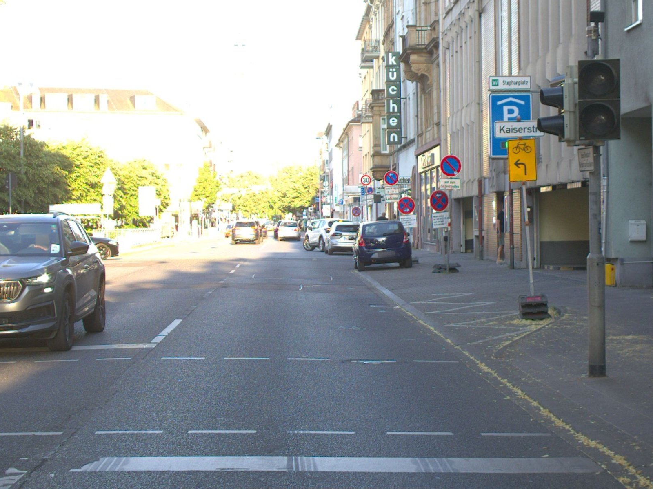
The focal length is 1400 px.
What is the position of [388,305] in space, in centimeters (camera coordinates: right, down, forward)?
(115, 113, 2594)

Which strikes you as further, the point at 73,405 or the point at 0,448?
the point at 73,405

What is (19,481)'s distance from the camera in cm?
832

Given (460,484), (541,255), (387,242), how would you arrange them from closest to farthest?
(460,484) < (541,255) < (387,242)

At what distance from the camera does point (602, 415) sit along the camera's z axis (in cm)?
1097

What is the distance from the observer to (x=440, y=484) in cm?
820

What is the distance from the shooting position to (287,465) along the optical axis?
28.7ft

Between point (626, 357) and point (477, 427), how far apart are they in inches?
184

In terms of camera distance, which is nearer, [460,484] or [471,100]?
[460,484]

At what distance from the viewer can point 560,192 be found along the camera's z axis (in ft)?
124

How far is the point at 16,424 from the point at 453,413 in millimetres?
3449

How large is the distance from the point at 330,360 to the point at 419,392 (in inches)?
114

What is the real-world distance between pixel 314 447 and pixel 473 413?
2.21 m

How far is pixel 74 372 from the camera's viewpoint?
14132 mm

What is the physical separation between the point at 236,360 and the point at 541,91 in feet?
66.0

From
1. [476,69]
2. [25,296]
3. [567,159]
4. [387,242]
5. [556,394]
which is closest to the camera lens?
[556,394]

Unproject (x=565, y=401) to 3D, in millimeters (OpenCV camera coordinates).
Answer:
(2032, 1326, 11906)

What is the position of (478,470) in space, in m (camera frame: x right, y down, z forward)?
(0.93, 1.37, 8.56)

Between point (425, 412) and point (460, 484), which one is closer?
point (460, 484)

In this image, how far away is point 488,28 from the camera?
1798 inches

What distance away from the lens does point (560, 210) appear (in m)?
37.9

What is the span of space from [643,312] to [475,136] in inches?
1198

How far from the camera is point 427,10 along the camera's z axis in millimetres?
68267
